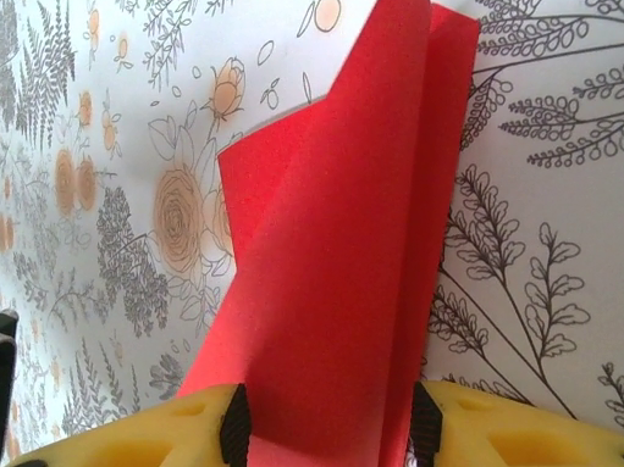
Query: Does the camera see the spot at [82, 90] at a greater distance than the spot at [589, 165]?
Result: Yes.
Query: Does the camera see the spot at [419, 371] at a greater distance than the spot at [214, 181]?
Result: No.
Query: Could you estimate how far the spot at [507, 256] is from the camera?
Result: About 0.085 m.
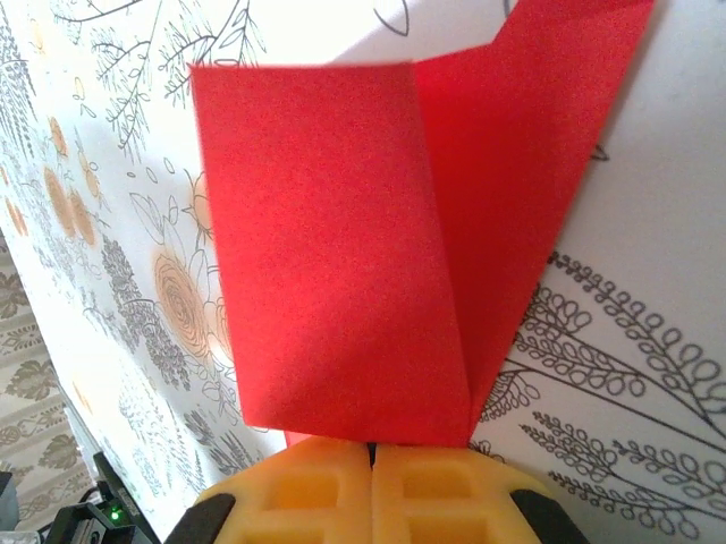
Query: Does the camera see the spot at [138, 87] at a greater distance than the spot at [149, 382]?
Result: No.
Query: Does the camera see the spot at [351, 323] at a greater distance than the spot at [152, 77]?
Result: No.
Query: Could you estimate how far the spot at [508, 332] is from the camera?
Result: About 0.062 m.
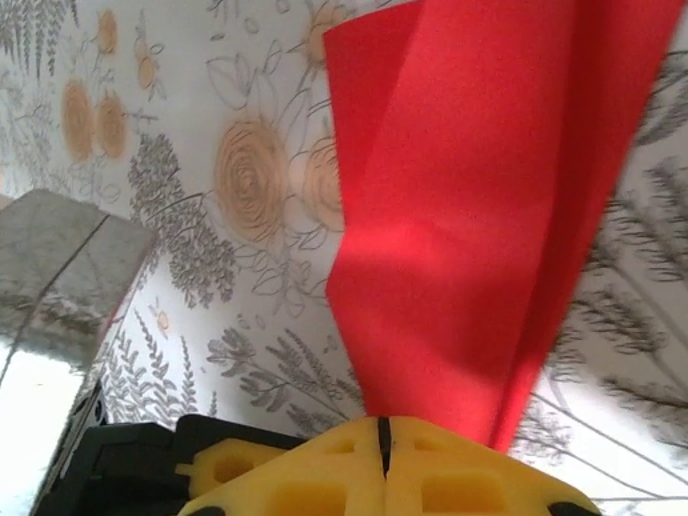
Query: Does the camera see the spot at [628, 144] at a greater distance than the spot at [492, 364]?
Result: No.
Query: Does the camera see the spot at [206, 366] at a greater distance than the spot at [658, 120]?
Result: Yes.
Query: Could you estimate how far the spot at [478, 172] is from the camera?
Result: About 0.105 m.
